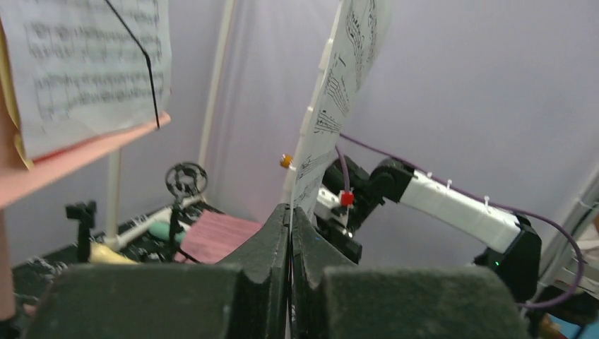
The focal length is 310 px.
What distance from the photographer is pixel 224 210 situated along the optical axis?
1.16m

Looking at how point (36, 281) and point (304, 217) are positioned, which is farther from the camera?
point (36, 281)

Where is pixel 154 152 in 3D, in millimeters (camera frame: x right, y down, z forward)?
(-413, -58, 900)

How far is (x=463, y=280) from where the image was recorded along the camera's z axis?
0.03m

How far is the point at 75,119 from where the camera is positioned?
283 millimetres

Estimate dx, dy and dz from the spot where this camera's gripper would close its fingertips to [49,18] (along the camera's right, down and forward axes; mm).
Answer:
(-193, -141, 91)

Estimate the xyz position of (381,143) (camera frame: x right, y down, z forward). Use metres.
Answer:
(0.238, -0.081, 0.836)

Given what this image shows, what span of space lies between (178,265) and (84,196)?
0.90 m

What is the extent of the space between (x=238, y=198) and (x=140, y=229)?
1.142ft

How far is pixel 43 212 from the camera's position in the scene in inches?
27.32

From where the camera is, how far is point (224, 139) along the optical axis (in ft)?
3.52

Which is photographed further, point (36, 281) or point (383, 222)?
point (383, 222)

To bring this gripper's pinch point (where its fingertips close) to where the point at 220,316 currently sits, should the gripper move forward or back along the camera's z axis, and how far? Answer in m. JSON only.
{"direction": "back", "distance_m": 0.117}

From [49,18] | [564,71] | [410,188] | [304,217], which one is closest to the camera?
[304,217]

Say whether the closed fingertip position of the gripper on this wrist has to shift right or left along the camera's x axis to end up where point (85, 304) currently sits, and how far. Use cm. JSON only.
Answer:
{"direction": "left", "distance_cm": 1.9}

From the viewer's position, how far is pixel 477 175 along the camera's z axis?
74.7cm

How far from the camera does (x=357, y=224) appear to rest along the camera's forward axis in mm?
557

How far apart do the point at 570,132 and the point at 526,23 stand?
0.823ft

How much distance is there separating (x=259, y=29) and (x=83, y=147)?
734 mm

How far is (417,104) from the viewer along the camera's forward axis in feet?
2.53

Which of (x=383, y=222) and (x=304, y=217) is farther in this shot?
(x=383, y=222)

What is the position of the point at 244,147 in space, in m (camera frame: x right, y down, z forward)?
(-0.167, -0.085, 1.038)

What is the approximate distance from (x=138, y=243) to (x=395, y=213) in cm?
71.9

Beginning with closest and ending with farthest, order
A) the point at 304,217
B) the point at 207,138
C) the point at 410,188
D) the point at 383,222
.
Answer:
the point at 304,217 → the point at 410,188 → the point at 383,222 → the point at 207,138

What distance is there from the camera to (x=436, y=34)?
2.346 ft

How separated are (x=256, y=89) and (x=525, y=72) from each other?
69.5 cm

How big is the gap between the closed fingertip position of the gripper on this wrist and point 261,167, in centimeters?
88.3
